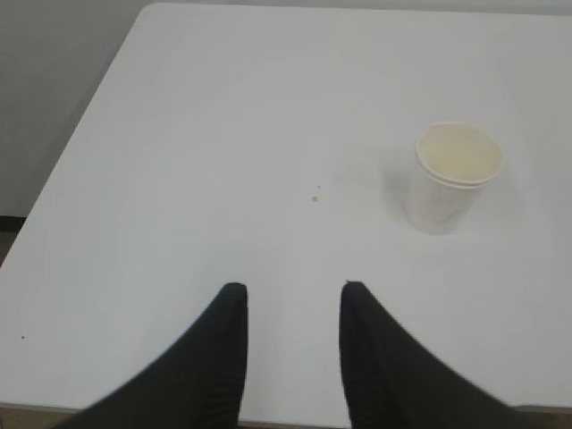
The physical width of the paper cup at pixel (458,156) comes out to 0.062 metres.
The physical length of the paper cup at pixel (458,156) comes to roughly 0.102 metres.
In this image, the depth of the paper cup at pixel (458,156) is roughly 0.416 metres.
